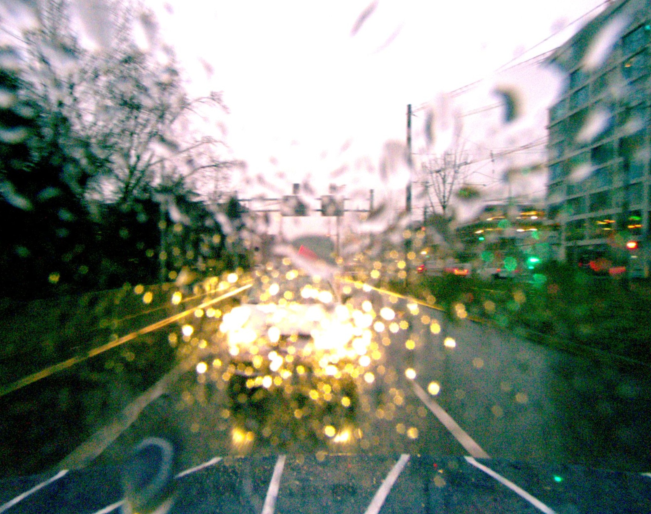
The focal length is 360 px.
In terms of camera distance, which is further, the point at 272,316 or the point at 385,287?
the point at 385,287

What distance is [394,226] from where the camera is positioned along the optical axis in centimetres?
2551

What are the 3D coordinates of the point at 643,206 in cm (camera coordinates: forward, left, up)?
(4734, -3634, 567)

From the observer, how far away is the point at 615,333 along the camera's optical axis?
8309 mm

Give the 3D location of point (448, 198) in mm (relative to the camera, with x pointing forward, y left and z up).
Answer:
(15797, -4930, 2381)

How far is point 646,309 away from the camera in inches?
486

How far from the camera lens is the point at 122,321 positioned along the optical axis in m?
8.81

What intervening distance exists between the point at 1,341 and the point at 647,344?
10937mm

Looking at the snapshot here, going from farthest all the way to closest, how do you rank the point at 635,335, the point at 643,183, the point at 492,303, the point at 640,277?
the point at 643,183 → the point at 640,277 → the point at 492,303 → the point at 635,335

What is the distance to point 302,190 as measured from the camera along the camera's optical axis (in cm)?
3029

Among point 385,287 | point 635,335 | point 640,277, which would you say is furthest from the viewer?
point 640,277

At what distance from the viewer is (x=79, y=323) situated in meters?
6.96

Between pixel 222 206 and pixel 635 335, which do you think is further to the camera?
pixel 222 206

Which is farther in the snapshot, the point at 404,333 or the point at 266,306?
the point at 404,333

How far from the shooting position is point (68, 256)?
327 inches

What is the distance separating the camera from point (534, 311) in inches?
465

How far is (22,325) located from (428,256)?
5002 cm

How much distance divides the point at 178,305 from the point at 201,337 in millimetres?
5684

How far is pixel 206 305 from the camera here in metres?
13.7

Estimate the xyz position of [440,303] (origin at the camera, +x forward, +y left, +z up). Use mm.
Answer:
(13473, -3963, -1651)

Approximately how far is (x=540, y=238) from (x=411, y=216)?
70313mm

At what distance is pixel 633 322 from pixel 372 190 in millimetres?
22053

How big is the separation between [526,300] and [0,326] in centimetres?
1594
